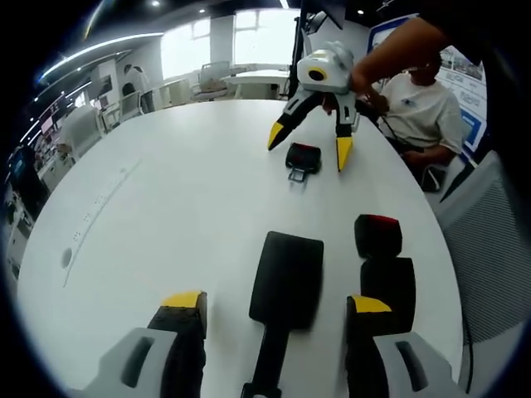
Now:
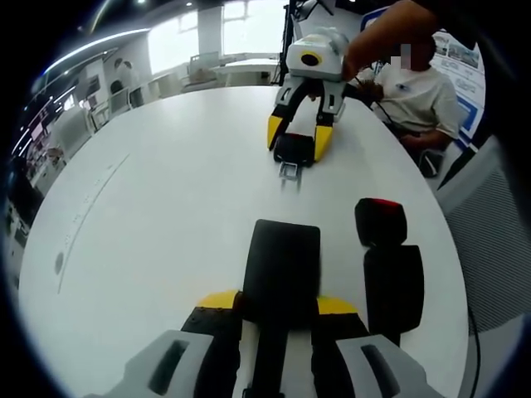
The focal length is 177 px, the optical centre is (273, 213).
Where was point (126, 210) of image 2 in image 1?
[137, 212]
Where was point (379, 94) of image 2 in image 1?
[383, 105]
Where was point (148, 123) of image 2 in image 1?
[160, 130]
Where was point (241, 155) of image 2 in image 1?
[250, 167]
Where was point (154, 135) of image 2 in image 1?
[166, 142]
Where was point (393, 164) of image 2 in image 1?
[395, 180]
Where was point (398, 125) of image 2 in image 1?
[402, 140]
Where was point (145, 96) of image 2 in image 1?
[156, 101]
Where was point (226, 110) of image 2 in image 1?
[237, 122]
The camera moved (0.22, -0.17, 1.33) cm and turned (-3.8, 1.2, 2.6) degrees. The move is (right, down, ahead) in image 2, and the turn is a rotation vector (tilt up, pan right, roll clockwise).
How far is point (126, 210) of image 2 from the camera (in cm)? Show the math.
Match in image 1: (137, 212)
Lens distortion: too large to triangulate
Estimated depth ≈ 17.1 cm
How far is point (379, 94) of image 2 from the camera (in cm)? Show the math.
Match in image 1: (383, 105)
Lens distortion: too large to triangulate
Estimated depth ≈ 69.0 cm
